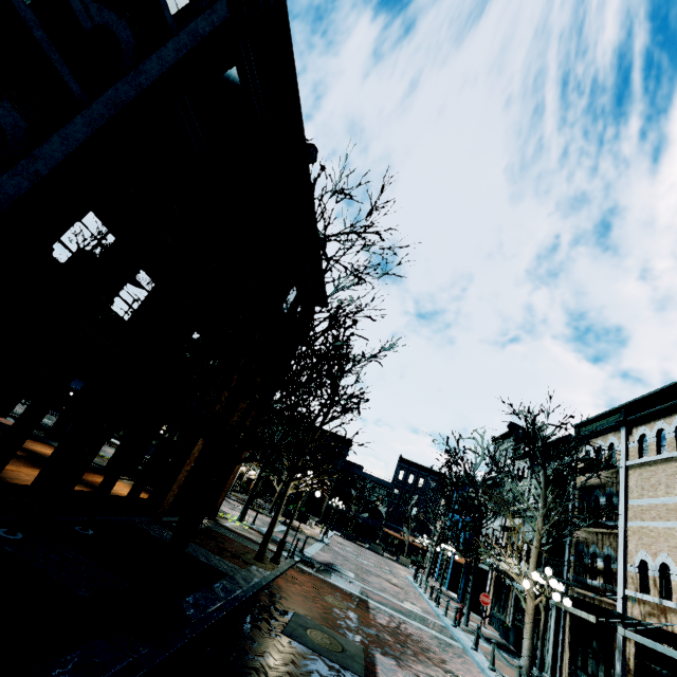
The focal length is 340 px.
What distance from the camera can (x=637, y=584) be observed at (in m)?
12.7

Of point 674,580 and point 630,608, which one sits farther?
point 630,608

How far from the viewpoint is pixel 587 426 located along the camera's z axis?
19094 mm

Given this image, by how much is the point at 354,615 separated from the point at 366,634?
1.62m

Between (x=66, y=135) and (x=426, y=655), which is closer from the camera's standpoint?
(x=66, y=135)

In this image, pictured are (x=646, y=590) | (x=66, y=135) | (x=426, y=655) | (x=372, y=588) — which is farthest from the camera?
(x=372, y=588)

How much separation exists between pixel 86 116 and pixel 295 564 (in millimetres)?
17589

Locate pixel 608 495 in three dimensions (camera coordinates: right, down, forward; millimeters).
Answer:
(12544, 7291, 15711)

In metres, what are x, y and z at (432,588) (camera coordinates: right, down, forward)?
(6.22, 16.62, 22.48)

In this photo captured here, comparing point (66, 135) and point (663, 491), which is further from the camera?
point (663, 491)

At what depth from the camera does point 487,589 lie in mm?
24047

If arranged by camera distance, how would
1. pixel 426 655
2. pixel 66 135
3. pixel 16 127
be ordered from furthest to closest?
pixel 426 655
pixel 66 135
pixel 16 127

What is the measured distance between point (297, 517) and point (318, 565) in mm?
4482

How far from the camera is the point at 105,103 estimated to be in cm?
560

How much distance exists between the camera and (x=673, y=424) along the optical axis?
44.0 ft

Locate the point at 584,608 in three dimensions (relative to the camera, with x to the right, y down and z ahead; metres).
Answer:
(11.59, 12.74, 15.95)

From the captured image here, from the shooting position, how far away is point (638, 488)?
1412 cm

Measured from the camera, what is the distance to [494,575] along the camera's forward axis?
944 inches

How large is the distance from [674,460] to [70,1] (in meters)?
20.7

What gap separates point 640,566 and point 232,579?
590 inches

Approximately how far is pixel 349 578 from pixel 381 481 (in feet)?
117

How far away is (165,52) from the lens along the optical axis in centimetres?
631

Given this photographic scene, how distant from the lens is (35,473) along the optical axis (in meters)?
11.2
